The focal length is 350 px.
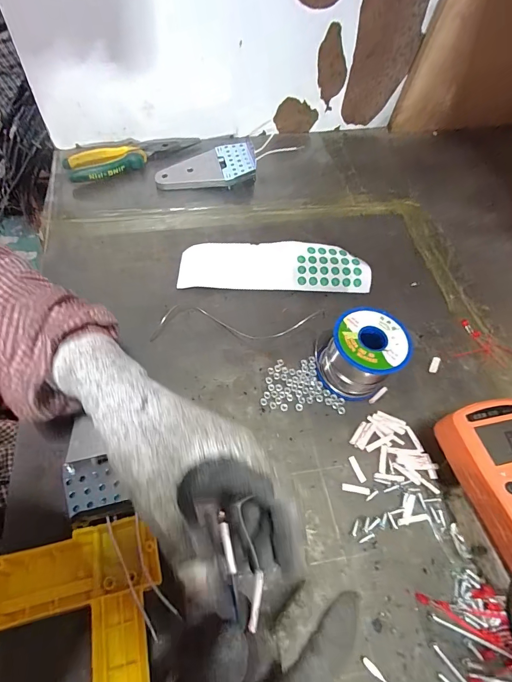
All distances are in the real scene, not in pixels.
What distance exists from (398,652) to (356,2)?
2.190 ft

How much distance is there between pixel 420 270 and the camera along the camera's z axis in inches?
17.91

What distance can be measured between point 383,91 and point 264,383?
50.7 cm

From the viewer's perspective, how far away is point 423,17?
1.615 ft

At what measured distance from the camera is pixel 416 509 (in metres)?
0.306

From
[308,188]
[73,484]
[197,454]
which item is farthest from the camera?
[308,188]

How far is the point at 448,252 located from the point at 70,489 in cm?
49.9

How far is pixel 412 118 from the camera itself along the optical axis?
1.920 ft

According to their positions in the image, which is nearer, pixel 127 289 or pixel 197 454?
pixel 197 454

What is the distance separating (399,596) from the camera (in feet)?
0.897

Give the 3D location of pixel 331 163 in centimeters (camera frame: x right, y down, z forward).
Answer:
(11.2, -27.8, 56.8)

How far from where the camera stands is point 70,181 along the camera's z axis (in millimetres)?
464

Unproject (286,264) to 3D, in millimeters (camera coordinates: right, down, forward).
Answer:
(31, -88, 408)

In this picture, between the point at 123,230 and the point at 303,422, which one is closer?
the point at 303,422

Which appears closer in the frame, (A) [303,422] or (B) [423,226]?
(A) [303,422]

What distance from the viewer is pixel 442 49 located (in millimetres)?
508

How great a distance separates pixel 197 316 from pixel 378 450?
220mm

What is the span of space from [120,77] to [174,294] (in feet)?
1.093

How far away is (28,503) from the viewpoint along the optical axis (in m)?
0.262

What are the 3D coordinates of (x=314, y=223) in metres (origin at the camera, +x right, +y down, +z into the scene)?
(0.073, -0.157, 0.480)

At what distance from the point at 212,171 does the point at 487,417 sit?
422 millimetres

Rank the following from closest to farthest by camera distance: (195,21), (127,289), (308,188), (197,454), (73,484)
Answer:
(197,454) → (73,484) → (127,289) → (195,21) → (308,188)

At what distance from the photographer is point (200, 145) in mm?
544
